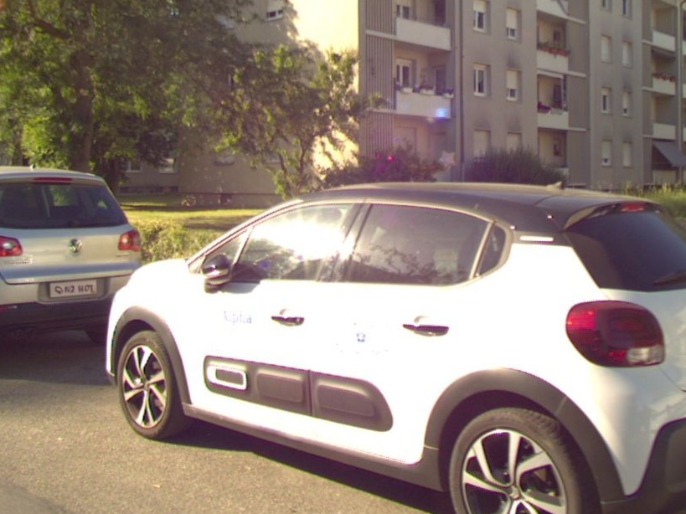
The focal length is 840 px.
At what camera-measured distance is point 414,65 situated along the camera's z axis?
34352mm

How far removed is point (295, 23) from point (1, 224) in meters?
26.5

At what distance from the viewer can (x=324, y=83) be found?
27.5 metres

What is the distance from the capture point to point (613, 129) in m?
44.8

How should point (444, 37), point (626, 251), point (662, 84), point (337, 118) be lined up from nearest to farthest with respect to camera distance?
point (626, 251), point (337, 118), point (444, 37), point (662, 84)

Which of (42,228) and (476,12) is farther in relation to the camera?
(476,12)

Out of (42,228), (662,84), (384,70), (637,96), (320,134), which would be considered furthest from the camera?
(662,84)

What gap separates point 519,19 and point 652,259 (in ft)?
120

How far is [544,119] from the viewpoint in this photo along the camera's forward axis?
1563 inches

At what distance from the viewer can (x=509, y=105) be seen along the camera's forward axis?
37.0 meters

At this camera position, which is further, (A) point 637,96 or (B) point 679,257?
(A) point 637,96

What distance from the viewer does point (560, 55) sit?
4029cm

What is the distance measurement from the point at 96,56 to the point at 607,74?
106 feet

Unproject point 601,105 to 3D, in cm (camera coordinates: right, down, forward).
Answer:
(1386, -788, 4386)

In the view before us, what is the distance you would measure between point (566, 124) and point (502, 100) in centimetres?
620

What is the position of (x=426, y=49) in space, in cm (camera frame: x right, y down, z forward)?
(342, -811, 3308)

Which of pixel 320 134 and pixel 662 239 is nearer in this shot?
pixel 662 239

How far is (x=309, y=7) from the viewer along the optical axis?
30948mm

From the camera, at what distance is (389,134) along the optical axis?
3148 centimetres

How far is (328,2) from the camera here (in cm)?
3030

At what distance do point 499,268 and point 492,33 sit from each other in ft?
109

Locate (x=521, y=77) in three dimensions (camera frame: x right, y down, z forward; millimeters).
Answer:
(8228, -8041, 37732)

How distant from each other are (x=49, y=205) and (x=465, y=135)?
1087 inches
